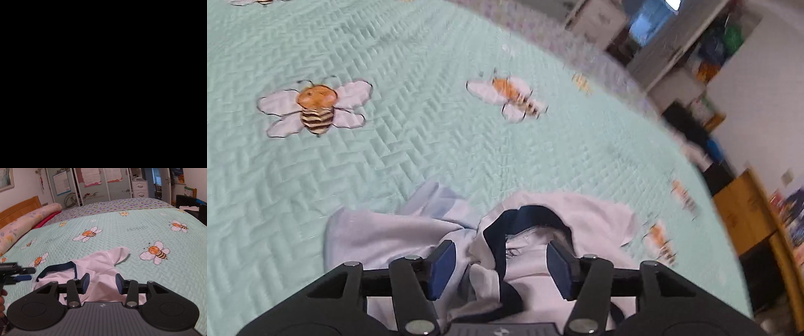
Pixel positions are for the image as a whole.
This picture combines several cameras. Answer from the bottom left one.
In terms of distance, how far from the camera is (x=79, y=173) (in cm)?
177.9

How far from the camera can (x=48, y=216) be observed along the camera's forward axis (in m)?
1.316

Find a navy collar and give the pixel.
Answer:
[61, 267]

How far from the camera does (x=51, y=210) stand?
1.342 meters

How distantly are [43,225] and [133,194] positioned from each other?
6.853 ft

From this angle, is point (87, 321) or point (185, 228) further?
point (185, 228)

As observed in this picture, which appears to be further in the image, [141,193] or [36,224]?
[141,193]

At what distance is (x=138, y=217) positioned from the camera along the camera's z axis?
25.90 inches

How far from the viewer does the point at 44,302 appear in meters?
0.053

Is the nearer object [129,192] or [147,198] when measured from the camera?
[147,198]

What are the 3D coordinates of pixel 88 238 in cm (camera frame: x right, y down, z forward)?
(-7.9, -7.2, 52.3)

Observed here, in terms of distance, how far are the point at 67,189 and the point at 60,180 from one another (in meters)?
0.332

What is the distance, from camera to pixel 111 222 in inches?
25.65

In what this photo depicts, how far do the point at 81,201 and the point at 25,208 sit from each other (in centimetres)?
144.3

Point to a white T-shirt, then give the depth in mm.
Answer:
[101, 269], 261 mm

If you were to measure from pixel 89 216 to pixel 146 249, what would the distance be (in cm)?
65.2

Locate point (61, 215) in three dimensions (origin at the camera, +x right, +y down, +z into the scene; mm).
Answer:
(-618, -539, 1296)

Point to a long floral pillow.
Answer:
(24, 223)

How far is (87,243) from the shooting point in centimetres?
49.1

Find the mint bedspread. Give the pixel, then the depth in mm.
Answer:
[129,234], 483 mm

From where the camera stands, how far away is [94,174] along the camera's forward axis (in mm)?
1810
